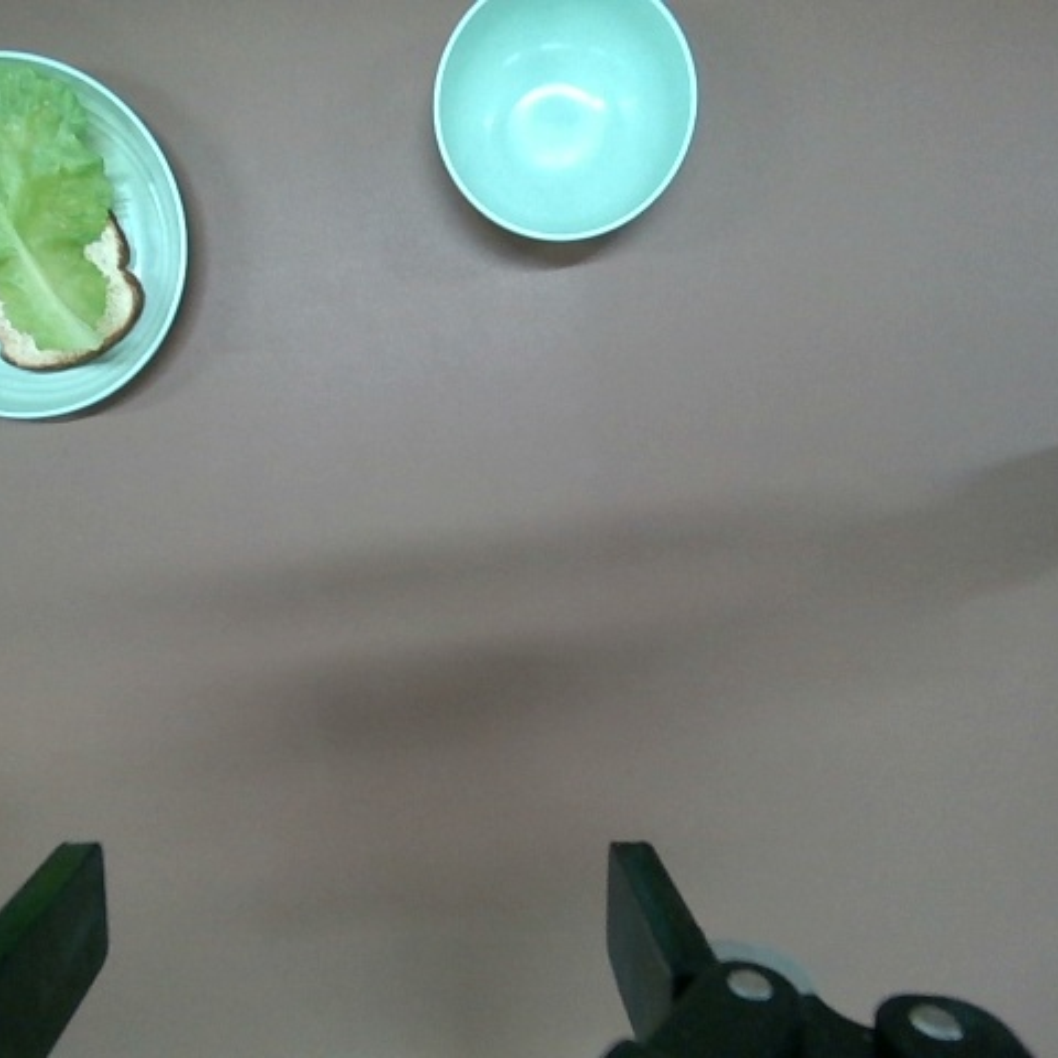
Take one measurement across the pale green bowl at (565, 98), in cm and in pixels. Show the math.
True size ~ 13.5 cm
Opposite edges: (435, 120), (695, 120)
Size in the image = 695 - 435 = 260 px
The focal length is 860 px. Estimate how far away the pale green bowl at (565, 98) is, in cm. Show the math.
Distance = focal length * true size / size in the image = 860 * 13.5 / 260 = 44.7 cm
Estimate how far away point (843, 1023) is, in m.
0.104
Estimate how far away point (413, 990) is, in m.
0.586
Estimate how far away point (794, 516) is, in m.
0.523
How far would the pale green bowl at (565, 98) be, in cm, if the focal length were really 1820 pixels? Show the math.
Distance = focal length * true size / size in the image = 1820 * 13.5 / 260 = 94.5 cm
